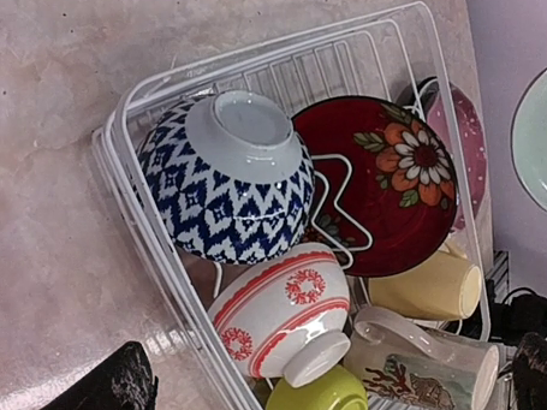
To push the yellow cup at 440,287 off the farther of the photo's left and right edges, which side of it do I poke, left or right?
Right
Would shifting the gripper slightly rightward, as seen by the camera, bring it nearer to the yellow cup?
Yes
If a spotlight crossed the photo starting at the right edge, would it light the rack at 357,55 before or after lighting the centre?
Before
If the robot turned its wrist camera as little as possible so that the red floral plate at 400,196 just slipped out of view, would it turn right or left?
Left
